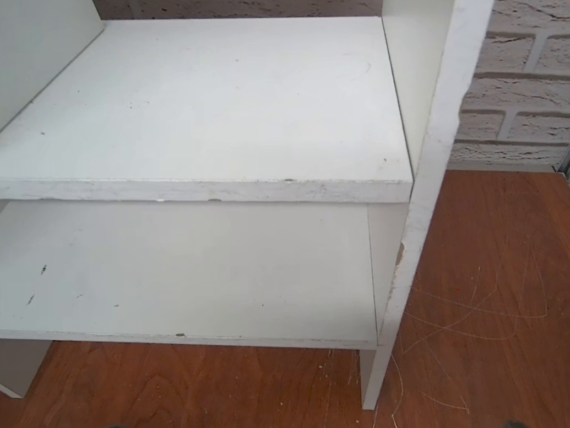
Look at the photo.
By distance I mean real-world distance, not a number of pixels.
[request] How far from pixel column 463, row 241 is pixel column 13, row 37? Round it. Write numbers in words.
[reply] Forty-three centimetres.
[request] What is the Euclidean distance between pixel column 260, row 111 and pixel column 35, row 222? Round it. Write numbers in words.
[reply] Twenty-five centimetres.
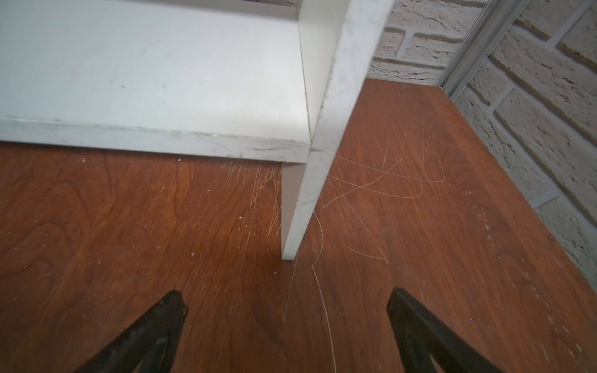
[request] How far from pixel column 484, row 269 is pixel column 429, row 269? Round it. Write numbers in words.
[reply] Five centimetres.
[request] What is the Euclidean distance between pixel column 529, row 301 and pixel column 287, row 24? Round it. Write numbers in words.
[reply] Twenty-nine centimetres.
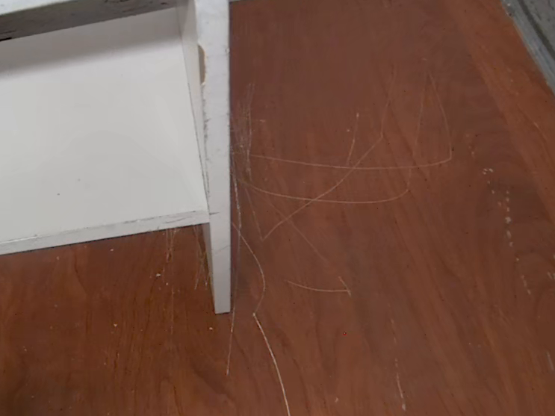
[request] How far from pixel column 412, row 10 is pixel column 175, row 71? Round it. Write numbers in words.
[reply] Thirty-one centimetres.
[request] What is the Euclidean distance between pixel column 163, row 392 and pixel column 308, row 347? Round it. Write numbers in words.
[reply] Ten centimetres.
